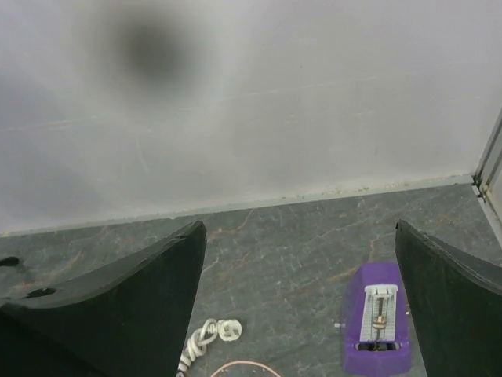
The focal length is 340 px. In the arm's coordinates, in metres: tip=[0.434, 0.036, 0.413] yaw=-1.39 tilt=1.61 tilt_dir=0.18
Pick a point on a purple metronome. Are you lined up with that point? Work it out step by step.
Purple metronome: pixel (377, 317)
Going straight down, the gripper lands: below the picture
Gap right in the picture ≈ 0.053 m
Gap up in the picture ≈ 0.054 m
Picture right, in the arm's axes = (cos(yaw), sin(yaw)) = (cos(-1.39), sin(-1.39)) = (0.180, -0.984)
Picture up, in the arm's axes = (-sin(yaw), cos(yaw)) = (0.984, 0.180)
Move = gap right × picture right + gap up × picture up = 0.053 × (0.180, -0.984) + 0.054 × (0.984, 0.180) = (0.063, -0.042) m
Goal = tip + move = (0.434, 0.036) + (0.063, -0.042) = (0.497, -0.006) m
Length of the move = √(0.063² + (-0.042)²) = 0.076 m
Lined up (within 0.02 m)? 0.076 ≥ 0.02, so no
